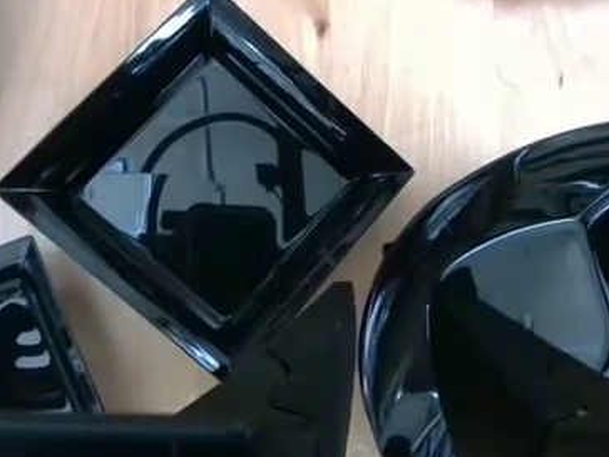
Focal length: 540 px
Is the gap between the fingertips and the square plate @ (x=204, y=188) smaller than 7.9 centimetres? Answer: Yes.
